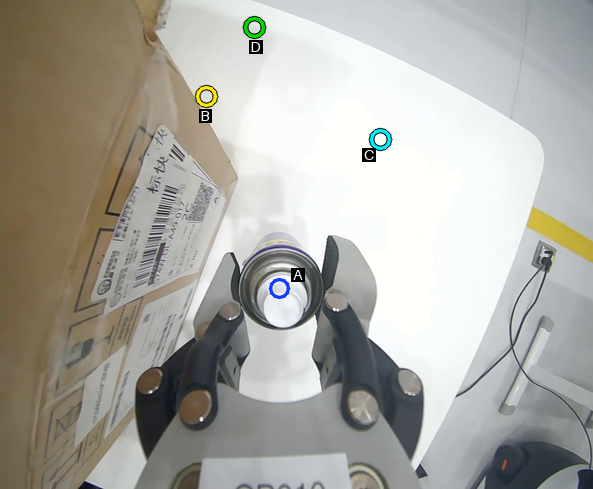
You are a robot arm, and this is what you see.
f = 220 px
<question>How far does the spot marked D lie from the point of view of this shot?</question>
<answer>21.6 cm</answer>
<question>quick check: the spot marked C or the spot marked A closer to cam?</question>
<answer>the spot marked A</answer>
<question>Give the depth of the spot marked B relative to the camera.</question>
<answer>21.8 cm</answer>
